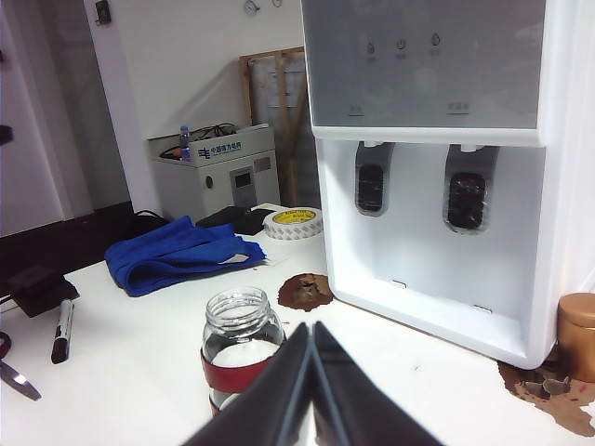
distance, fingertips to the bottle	193 millimetres
